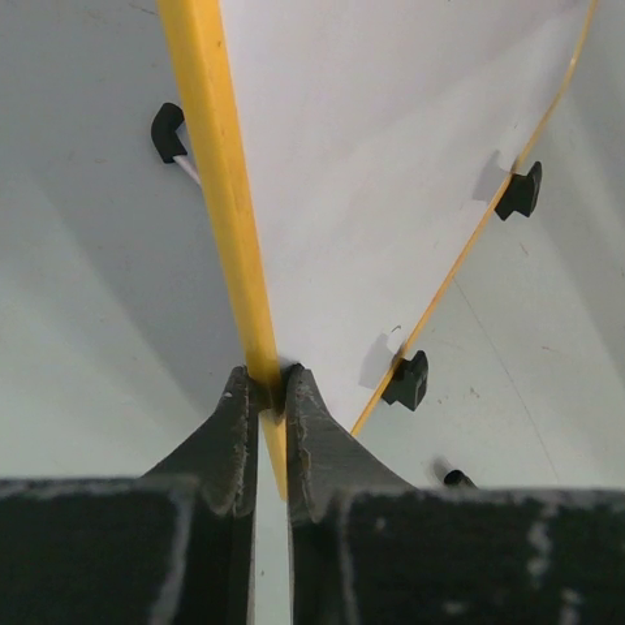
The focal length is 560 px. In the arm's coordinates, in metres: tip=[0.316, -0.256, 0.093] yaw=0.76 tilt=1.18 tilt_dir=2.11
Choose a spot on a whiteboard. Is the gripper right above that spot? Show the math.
Whiteboard: at (396, 91)
Going straight down, the gripper lands at: (178, 410)
Error right in the picture ≈ 0.008 m
Error up in the picture ≈ 0.063 m
Picture right, in the arm's axes = (cos(yaw), sin(yaw)) = (cos(0.76), sin(0.76)) = (0.725, 0.689)
Picture up, in the arm's axes = (-sin(yaw), cos(yaw)) = (-0.689, 0.725)
Move = error right × picture right + error up × picture up = 0.008 × (0.725, 0.689) + 0.063 × (-0.689, 0.725) = (-0.038, 0.051) m
Goal = tip + move = (0.316, -0.256) + (-0.038, 0.051) = (0.278, -0.205) m
Distance to move = √((-0.038)² + 0.051²) = 0.064 m
Lined up (within 0.02 m)? 0.064 ≥ 0.02, so no
